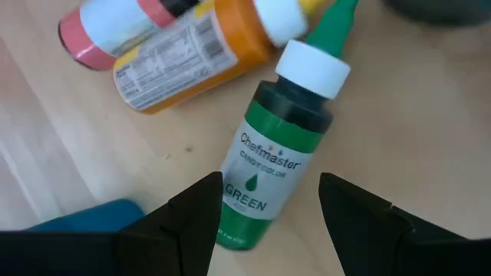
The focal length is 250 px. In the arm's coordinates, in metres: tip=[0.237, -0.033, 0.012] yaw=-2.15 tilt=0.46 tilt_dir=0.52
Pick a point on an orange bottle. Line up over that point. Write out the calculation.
Orange bottle: at (222, 39)
Going straight down, the gripper lands at: (270, 184)
Error right in the image ~ -0.018 m
Error up in the image ~ 0.061 m
Image right, in the arm's axes = (cos(yaw), sin(yaw)) = (cos(-2.15), sin(-2.15)) = (-0.547, -0.837)
Image up, in the arm's axes = (-sin(yaw), cos(yaw)) = (0.837, -0.547)
Move = error right * image right + error up * image up = -0.018 * (-0.547, -0.837) + 0.061 * (0.837, -0.547) = (0.061, -0.018) m
New position = tip + move = (0.237, -0.033) + (0.061, -0.018) = (0.298, -0.051) m
Distance to move = sqrt(0.061**2 + (-0.018)**2) = 0.064 m
Lined up to begin with (within 0.02 m)? 0.064 >= 0.02, so no
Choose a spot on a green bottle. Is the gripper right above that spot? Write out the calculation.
Green bottle: at (284, 126)
Going straight down, the gripper lands at: (270, 184)
Error right in the image ~ 0.009 m
Error up in the image ~ 0.026 m
Image right, in the arm's axes = (cos(yaw), sin(yaw)) = (cos(-2.15), sin(-2.15)) = (-0.547, -0.837)
Image up, in the arm's axes = (-sin(yaw), cos(yaw)) = (0.837, -0.547)
Move = error right * image right + error up * image up = 0.009 * (-0.547, -0.837) + 0.026 * (0.837, -0.547) = (0.017, -0.022) m
New position = tip + move = (0.237, -0.033) + (0.017, -0.022) = (0.254, -0.055) m
Distance to move = sqrt(0.017**2 + (-0.022)**2) = 0.028 m
Lined up (within 0.02 m)? 0.028 >= 0.02, so no
